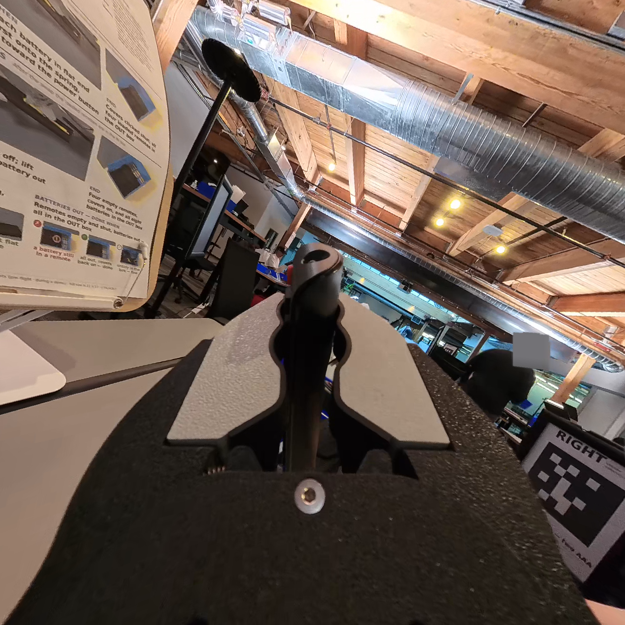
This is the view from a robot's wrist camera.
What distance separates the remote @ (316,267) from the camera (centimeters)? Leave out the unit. 10
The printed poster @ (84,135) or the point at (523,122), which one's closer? printed poster @ (84,135)
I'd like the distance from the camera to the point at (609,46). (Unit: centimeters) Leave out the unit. 157
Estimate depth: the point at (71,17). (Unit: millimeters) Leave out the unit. 253
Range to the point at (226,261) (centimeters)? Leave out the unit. 140
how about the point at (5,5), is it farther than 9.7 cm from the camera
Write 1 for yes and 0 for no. 1
